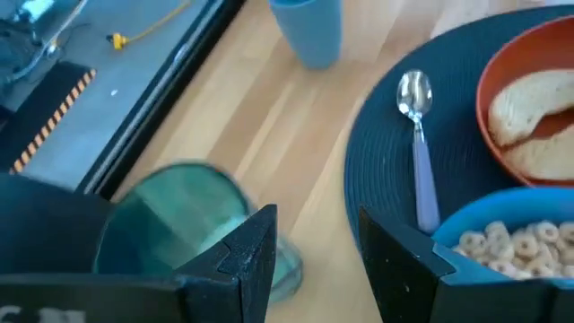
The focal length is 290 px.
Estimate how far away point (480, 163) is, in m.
0.26
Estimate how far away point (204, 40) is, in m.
0.42
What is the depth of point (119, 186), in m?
0.38
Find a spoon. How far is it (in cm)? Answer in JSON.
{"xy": [413, 91], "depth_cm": 29.2}
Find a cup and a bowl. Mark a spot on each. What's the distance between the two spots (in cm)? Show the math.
Cup: at (309, 21), depth ≈ 28.6 cm
Bowl: at (539, 52), depth ≈ 27.3 cm
Gap across the image ≈ 22.1 cm
Depth gap = 28.6 − 27.3 = 1.3 cm
Total distance = √(gap across the image² + depth gap²) = √(22.1² + 1.3²) = 22.1 cm
